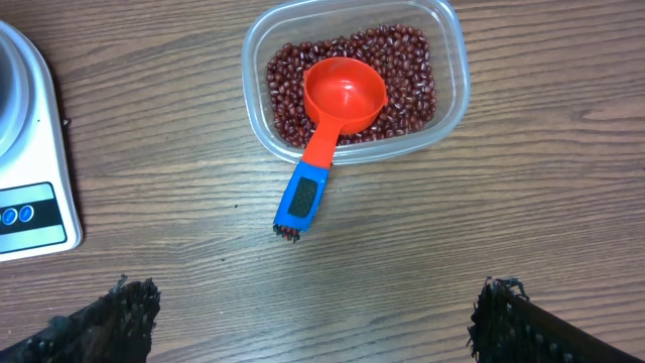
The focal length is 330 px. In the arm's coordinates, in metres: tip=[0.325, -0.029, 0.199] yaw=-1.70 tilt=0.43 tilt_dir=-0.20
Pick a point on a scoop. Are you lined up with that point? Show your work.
Scoop: at (346, 94)
Spot straight below the gripper: (314, 217)
Offset right in the picture ≈ 0.027 m
Offset up in the picture ≈ 0.106 m
Picture right, in the arm's axes = (cos(yaw), sin(yaw)) = (cos(-1.70), sin(-1.70)) = (-0.129, -0.992)
Picture up, in the arm's axes = (-sin(yaw), cos(yaw)) = (0.992, -0.129)
Move = offset right × picture right + offset up × picture up = 0.027 × (-0.129, -0.992) + 0.106 × (0.992, -0.129) = (0.102, -0.040) m
Target = tip + move = (0.325, -0.029) + (0.102, -0.040) = (0.427, -0.069) m
Length of the move = √(0.102² + (-0.040)²) = 0.110 m
Lined up (within 0.02 m)? 0.110 ≥ 0.02, so no
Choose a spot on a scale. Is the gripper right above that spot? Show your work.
Scale: at (41, 231)
Spot straight below the gripper: (314, 217)
Offset right in the picture ≈ -0.240 m
Offset up in the picture ≈ -0.012 m
Picture right, in the arm's axes = (cos(yaw), sin(yaw)) = (cos(-1.70), sin(-1.70)) = (-0.129, -0.992)
Picture up, in the arm's axes = (-sin(yaw), cos(yaw)) = (0.992, -0.129)
Move = offset right × picture right + offset up × picture up = -0.240 × (-0.129, -0.992) + (-0.012) × (0.992, -0.129) = (0.019, 0.240) m
Target = tip + move = (0.325, -0.029) + (0.019, 0.240) = (0.344, 0.211) m
Length of the move = √(0.019² + 0.240²) = 0.241 m
Lined up (within 0.02 m)? 0.241 ≥ 0.02, so no
